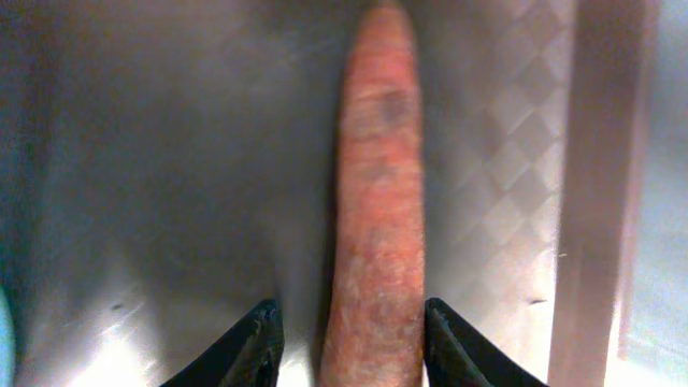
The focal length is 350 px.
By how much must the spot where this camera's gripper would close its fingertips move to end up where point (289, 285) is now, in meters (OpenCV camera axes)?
(-0.015, -0.009, 0.001)

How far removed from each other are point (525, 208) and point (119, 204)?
0.379 feet

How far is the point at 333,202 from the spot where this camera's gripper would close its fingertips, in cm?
3.2

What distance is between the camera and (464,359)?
0.209 feet

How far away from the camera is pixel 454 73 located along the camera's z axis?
102 mm

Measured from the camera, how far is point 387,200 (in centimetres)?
8.5

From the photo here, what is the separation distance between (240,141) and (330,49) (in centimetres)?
3.4

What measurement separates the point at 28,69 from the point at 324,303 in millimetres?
91

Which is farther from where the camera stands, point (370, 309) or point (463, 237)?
point (463, 237)

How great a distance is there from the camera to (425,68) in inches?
3.92

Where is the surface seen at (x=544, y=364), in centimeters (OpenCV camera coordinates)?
(6.7, 5.8, 11.8)

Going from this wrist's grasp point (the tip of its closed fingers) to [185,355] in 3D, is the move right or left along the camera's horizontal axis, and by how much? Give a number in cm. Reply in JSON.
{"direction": "left", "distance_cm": 4.2}

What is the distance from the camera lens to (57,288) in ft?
0.28

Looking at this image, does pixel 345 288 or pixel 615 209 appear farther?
pixel 615 209

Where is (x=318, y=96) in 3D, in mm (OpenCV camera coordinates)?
(-8, -26, 94)

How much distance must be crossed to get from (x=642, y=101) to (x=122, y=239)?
0.15 meters

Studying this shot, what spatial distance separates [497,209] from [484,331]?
0.04 meters

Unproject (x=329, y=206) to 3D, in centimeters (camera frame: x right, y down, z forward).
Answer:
(-0.5, 0.4, 9.7)

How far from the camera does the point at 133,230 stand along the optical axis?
8.6 centimetres

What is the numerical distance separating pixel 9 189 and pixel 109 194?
0.067ft

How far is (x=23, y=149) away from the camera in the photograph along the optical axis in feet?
0.26

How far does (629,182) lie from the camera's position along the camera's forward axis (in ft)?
0.36

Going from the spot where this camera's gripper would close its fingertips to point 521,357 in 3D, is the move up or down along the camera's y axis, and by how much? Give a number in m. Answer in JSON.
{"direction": "down", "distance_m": 0.021}

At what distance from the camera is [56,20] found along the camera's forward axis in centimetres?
7.9
